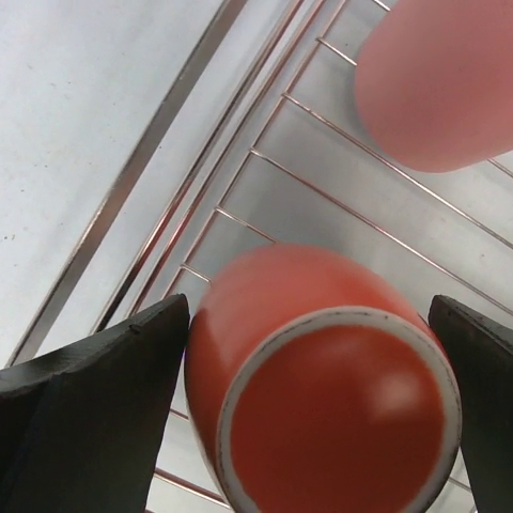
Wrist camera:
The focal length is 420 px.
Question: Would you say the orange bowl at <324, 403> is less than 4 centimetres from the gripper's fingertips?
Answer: Nope.

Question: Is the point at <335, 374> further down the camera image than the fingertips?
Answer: Yep.

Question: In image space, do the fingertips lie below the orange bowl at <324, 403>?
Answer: Nope.

